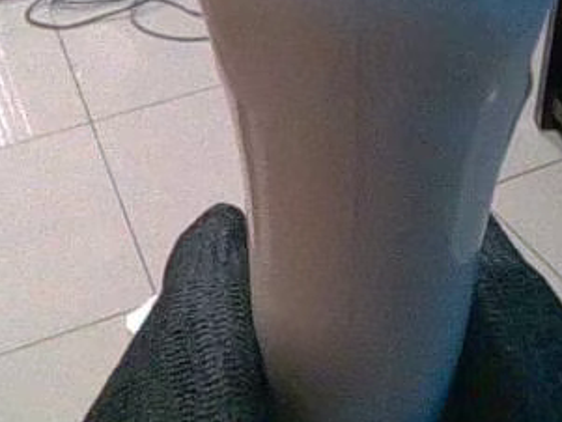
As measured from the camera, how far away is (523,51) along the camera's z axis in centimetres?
7.6

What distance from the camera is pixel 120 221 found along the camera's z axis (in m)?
1.270

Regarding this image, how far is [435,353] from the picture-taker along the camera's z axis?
66 mm

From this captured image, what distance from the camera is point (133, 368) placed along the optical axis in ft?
0.213

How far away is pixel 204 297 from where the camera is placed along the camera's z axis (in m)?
0.068

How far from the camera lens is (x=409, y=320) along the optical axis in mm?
62

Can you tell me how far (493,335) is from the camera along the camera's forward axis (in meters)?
0.069
